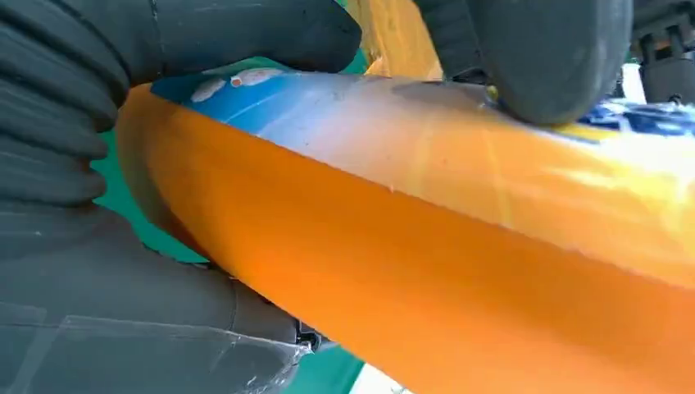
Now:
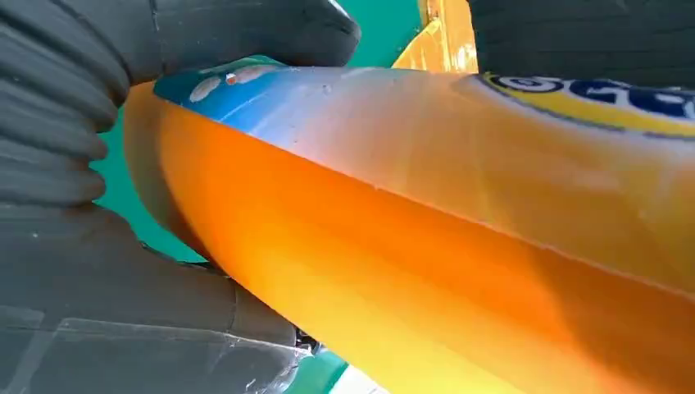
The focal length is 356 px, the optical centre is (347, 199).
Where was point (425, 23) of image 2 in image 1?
[370, 62]
